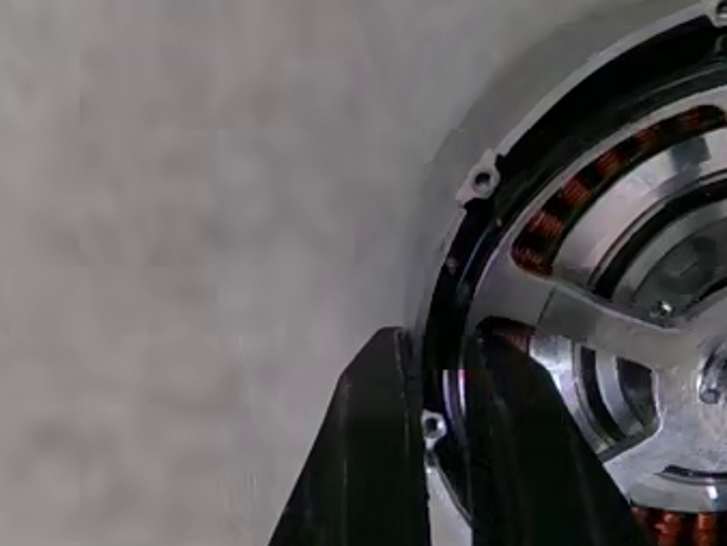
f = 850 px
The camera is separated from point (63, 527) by 15 centimeters.
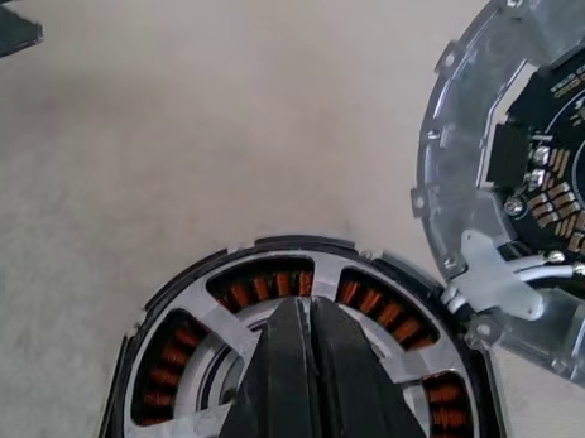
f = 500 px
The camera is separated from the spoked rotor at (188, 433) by 10 centimeters.
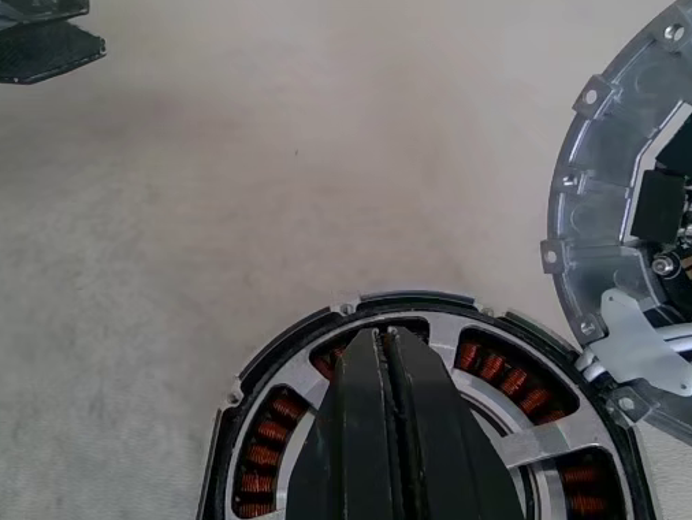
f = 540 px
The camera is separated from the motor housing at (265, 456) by 10 centimeters.
